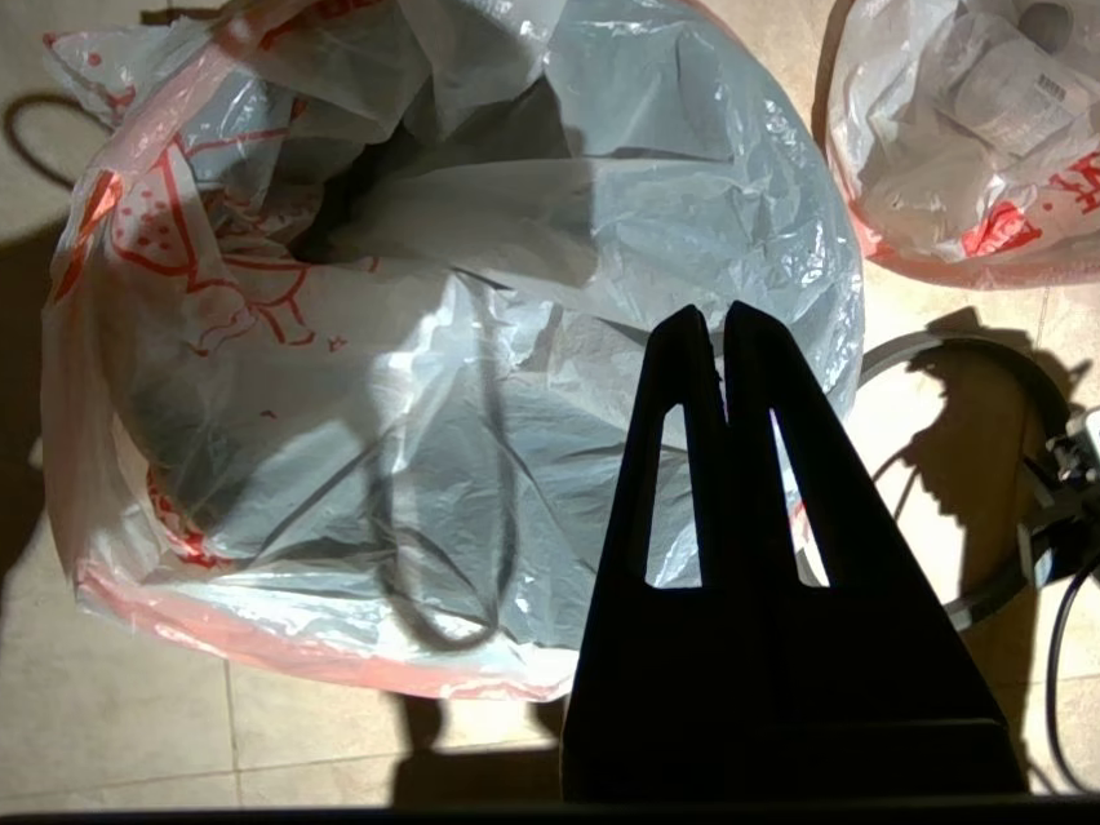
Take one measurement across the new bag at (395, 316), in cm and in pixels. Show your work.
Actual size ~ 26.3 cm
Edge pixels: (43, 314), (864, 320)
Apparent size = sqrt((864 - 43)**2 + (320 - 314)**2) = 821 px
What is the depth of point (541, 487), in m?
0.352
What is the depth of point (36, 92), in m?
0.492
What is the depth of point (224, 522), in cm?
29.1
